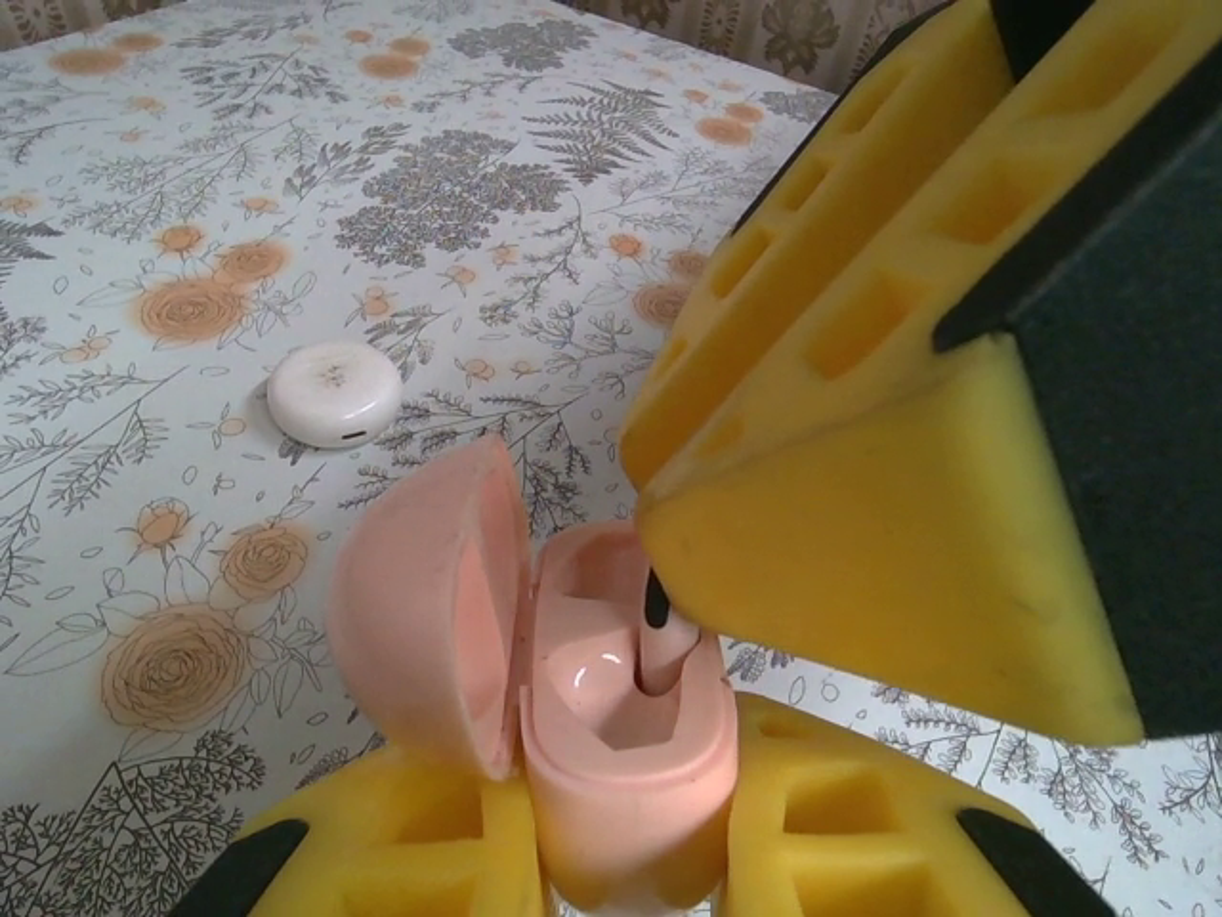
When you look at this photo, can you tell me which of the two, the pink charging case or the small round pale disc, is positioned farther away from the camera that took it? small round pale disc
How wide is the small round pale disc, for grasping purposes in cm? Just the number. 5.0
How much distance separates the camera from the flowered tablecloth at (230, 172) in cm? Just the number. 39.9
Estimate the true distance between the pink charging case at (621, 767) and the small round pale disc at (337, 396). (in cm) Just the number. 24.1
